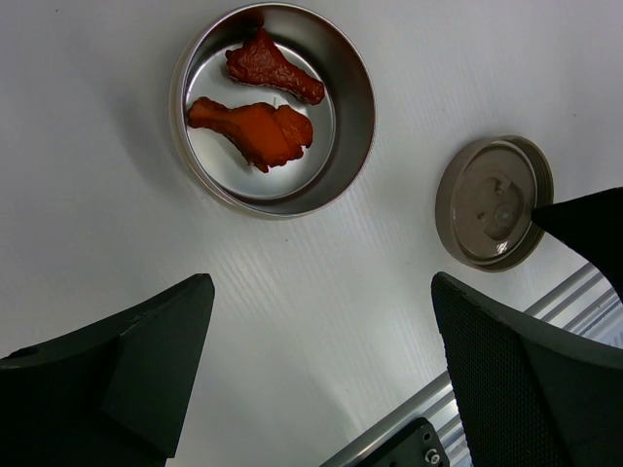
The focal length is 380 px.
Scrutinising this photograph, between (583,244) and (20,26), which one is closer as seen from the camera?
(20,26)

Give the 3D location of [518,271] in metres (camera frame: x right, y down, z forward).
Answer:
(0.195, 0.037, 0.364)

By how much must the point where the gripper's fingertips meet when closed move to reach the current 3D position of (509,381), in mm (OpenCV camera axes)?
(43, 15, -63)

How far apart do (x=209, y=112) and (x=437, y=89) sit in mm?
179

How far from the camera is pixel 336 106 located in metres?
0.25

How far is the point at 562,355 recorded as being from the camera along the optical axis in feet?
0.23

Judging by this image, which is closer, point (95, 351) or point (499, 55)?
point (95, 351)

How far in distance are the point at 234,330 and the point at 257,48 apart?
18.2cm

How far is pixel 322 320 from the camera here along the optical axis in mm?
293

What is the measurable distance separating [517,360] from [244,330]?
0.21 meters

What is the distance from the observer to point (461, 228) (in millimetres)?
319

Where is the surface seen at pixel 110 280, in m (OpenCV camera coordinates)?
(-0.126, 0.029, 0.231)

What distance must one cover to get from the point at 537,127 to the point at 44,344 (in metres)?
0.39

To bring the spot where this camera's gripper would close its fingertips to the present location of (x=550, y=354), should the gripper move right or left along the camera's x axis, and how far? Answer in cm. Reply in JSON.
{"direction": "right", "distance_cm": 4.3}

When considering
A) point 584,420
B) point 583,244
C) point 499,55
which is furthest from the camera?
point 499,55

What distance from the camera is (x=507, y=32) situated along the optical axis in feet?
1.01

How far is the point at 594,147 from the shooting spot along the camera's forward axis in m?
0.37

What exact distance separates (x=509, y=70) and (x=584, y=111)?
0.10 m

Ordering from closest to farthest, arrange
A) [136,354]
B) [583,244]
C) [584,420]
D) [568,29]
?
1. [584,420]
2. [136,354]
3. [583,244]
4. [568,29]

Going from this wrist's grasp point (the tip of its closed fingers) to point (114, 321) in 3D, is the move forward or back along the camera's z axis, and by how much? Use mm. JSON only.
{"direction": "back", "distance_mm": 54}

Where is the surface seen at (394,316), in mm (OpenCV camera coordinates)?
(66, 69, 318)

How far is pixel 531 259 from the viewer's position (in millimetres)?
368

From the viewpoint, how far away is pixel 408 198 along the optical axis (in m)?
0.30

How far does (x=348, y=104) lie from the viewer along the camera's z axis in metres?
0.24

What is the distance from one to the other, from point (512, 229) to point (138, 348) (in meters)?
0.34

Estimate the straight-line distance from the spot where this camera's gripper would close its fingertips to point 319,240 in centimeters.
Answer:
13.1

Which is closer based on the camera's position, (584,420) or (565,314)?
(584,420)
